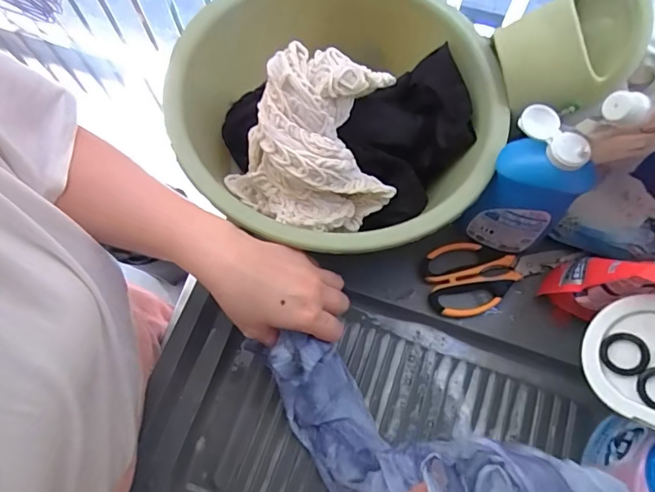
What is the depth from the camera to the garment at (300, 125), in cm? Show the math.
Opposite edges: (297, 40), (297, 227)
Actual size parallel to the image plane ≈ 18.9 cm
Apparent size = 227 - 40 = 187 px
Focal length ≈ 460 px
Depth = focal length · actual size / apparent size = 460 · 18.9 / 187 = 46.5 cm
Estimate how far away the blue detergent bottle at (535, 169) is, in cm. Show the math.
Opposite edges: (555, 111), (477, 242)
Actual size parallel to the image plane ≈ 15.5 cm
Apparent size = √((555 - 477)² + (242 - 111)²) = 152 px
Depth = focal length · actual size / apparent size = 460 · 15.5 / 152 = 46.9 cm
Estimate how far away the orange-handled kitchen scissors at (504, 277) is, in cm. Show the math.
Opposite edges: (425, 256), (580, 256)
Actual size parallel to the image plane ≈ 18.1 cm
Apparent size = 580 - 425 = 155 px
Depth = focal length · actual size / apparent size = 460 · 18.1 / 155 = 53.7 cm
